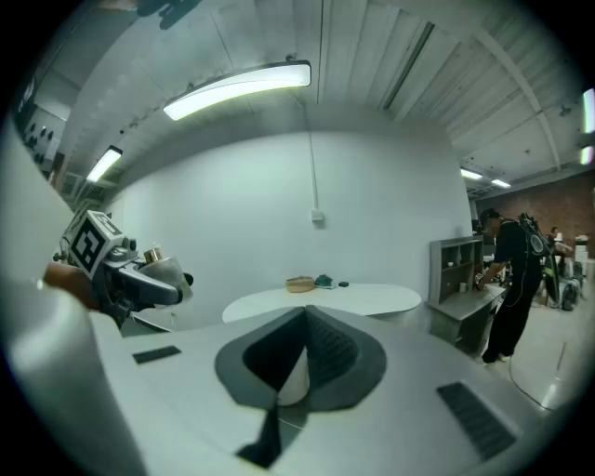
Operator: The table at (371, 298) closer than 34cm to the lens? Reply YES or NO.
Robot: NO
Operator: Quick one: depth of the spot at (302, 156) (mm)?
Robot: Approximately 1205mm.
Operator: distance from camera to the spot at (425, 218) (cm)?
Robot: Close to 113.6cm.
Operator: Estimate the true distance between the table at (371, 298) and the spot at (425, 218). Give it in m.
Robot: Just about 1.057m.
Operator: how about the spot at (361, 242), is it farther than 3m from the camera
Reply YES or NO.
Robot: NO
